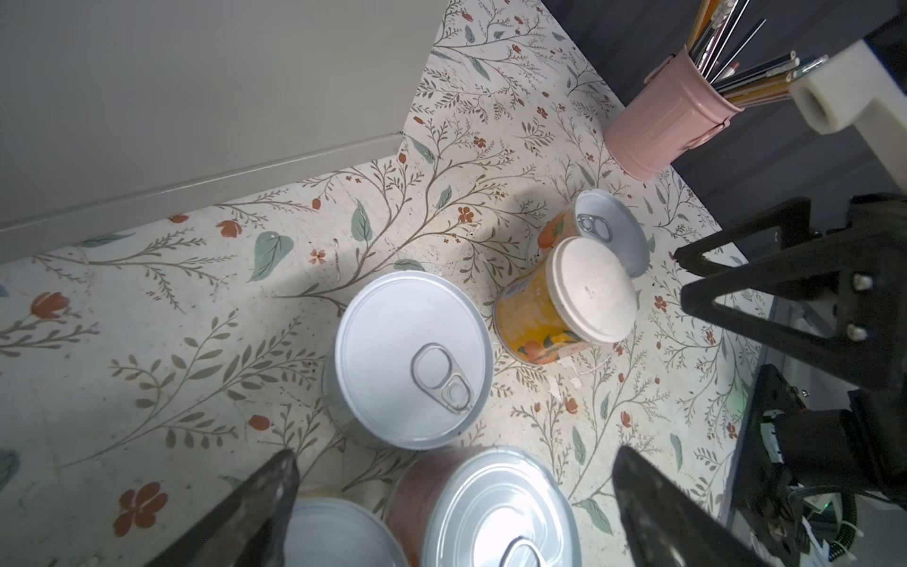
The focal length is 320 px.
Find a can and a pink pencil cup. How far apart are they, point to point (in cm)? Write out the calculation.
Can: at (407, 373), depth ≈ 14.0 cm
Pink pencil cup: at (678, 113), depth ≈ 35.9 cm
Difference across the image ≈ 34.8 cm
Depth difference = 35.9 - 14.0 = 21.9 cm
Distance = √(difference across the image² + depth difference²) = √(34.8² + 21.9²) = 41.1 cm
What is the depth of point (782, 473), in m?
0.307
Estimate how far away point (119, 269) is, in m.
0.159
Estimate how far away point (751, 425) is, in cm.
32.7
